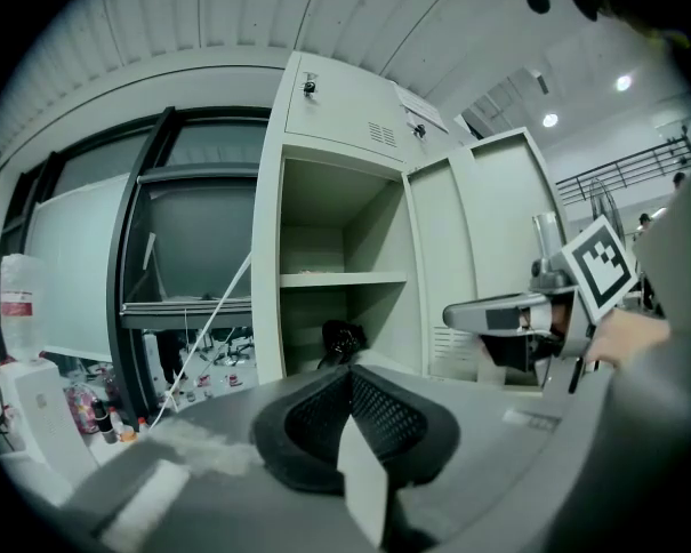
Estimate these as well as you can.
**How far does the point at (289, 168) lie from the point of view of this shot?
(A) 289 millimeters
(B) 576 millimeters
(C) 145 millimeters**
A

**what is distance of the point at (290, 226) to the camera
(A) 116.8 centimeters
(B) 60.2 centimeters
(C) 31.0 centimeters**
B

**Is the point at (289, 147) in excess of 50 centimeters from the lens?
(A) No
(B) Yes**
A

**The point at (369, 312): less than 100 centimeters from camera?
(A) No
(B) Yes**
B

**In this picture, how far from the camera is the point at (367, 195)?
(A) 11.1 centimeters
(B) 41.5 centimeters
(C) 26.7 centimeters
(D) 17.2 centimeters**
B

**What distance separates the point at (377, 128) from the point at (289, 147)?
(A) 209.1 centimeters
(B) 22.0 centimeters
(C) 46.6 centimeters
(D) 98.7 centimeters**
B

